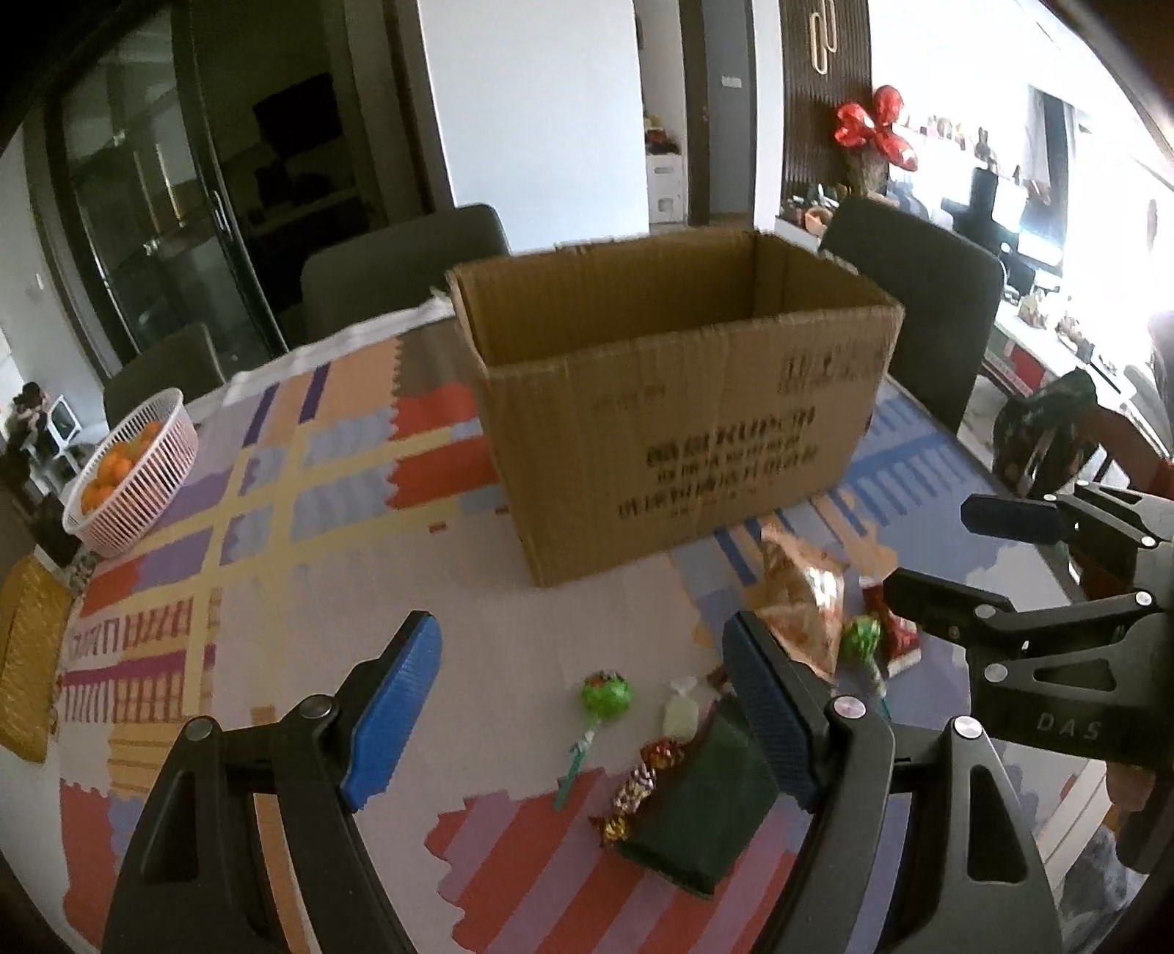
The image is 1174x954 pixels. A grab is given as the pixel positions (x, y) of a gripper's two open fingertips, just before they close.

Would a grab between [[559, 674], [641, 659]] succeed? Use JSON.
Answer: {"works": false, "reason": "slips"}

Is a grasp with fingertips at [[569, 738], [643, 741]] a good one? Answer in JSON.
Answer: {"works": false, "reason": "misses"}

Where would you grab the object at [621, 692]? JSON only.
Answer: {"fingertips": [[564, 707], [648, 693]]}

